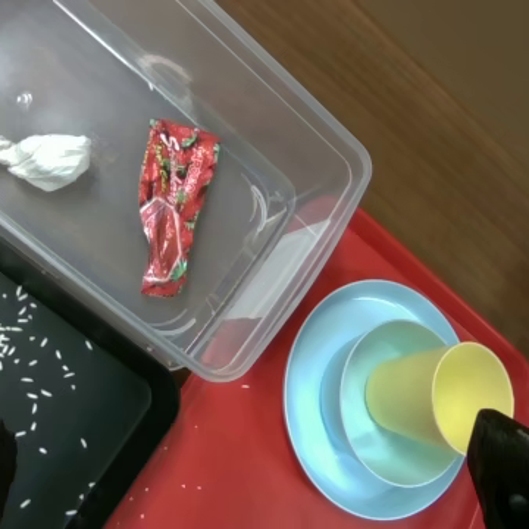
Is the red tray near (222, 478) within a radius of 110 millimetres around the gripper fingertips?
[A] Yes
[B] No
B
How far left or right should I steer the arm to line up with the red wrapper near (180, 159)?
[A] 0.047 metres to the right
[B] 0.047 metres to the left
B
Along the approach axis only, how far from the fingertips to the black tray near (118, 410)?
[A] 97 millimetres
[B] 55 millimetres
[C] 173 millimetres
C
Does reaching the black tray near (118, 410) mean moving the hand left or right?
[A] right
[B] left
B
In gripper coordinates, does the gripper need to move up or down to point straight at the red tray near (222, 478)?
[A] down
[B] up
A
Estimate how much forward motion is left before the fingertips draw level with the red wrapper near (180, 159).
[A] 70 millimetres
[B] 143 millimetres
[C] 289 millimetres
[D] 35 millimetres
C
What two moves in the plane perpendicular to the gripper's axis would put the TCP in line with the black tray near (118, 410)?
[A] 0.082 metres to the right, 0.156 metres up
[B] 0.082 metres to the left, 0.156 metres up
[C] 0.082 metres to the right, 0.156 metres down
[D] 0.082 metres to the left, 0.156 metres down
D
